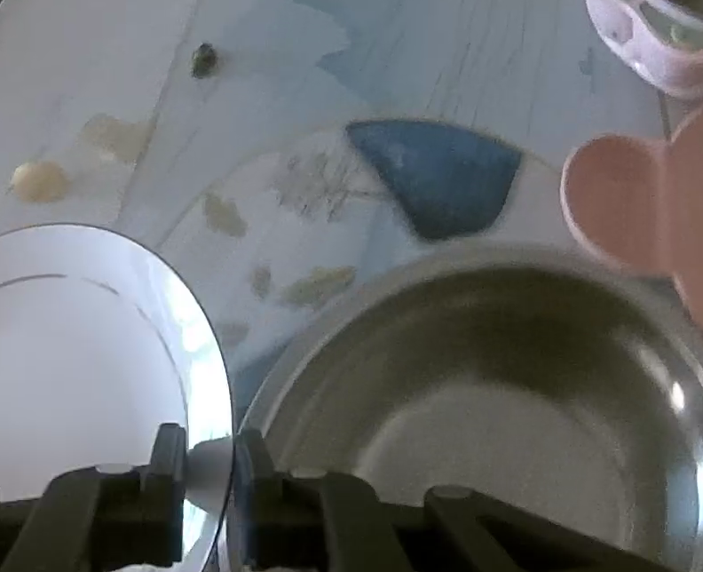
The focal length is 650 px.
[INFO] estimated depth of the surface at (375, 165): 33.7 cm.
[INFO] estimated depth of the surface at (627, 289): 23.5 cm.
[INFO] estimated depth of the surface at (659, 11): 27.6 cm.
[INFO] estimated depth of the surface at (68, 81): 39.6 cm.
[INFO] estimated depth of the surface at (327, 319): 24.5 cm.
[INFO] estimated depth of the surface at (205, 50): 37.5 cm.
